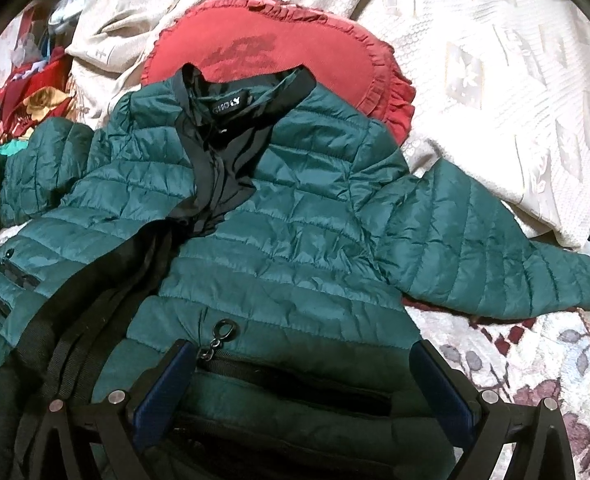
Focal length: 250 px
**Let me know the depth of the dark green quilted jacket @ [279, 233].
Options: 488 mm | 254 mm**
254 mm

**Which one is closer up, the spot at pixel [395, 361] or the zipped pocket @ [289, 373]?
Options: the zipped pocket @ [289, 373] | the spot at pixel [395, 361]**
the zipped pocket @ [289, 373]

**What is the distance between the camera and the spot at pixel [428, 306]?
Options: 691 mm | 144 mm | 242 mm | 409 mm**
242 mm

**Checking: how far is the spot at pixel [155, 438] from my camera right now?
Options: 55 mm | 553 mm | 119 mm | 257 mm**
55 mm

**How distant is the zipped pocket @ [289, 373] from the dark green quilted jacket @ [279, 233]?
Options: 975 mm | 286 mm | 155 mm | 528 mm**
155 mm

